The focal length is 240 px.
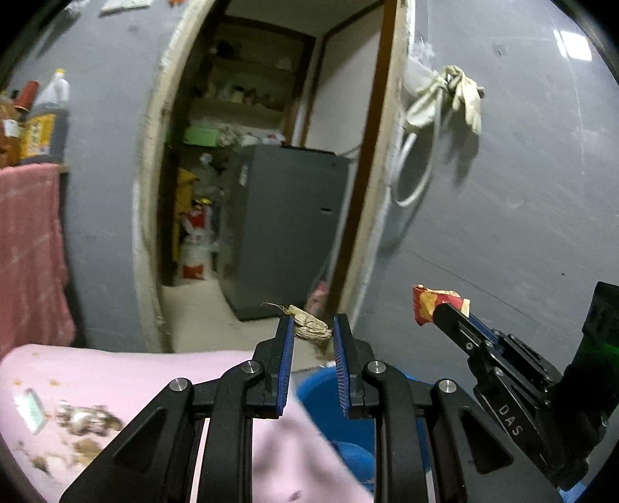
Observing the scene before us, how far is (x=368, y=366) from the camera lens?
7.8cm

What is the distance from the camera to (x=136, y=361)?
0.23m

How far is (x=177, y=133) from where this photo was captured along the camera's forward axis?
1.04m

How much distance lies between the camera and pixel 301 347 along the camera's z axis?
1075mm

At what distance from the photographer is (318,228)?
1151mm

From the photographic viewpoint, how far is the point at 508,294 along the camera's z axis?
47.6cm

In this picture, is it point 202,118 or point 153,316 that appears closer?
point 153,316

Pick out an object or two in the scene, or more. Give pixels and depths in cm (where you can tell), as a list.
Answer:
- small pale green-and-white packet (33, 409)
- pink cloth-covered table (128, 371): 20.3 cm

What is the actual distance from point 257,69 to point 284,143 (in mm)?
703

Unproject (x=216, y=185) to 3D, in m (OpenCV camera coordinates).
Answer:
(-0.619, -0.492, 1.416)

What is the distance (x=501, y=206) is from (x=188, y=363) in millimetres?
783

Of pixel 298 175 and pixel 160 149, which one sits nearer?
pixel 160 149

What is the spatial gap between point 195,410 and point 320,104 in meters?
1.81

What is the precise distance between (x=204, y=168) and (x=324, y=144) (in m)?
0.79

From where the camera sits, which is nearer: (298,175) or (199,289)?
(298,175)

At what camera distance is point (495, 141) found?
1.553 ft

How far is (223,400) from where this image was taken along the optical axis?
0.198 feet

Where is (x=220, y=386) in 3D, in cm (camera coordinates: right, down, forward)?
(-3.0, 4.2, 6.7)
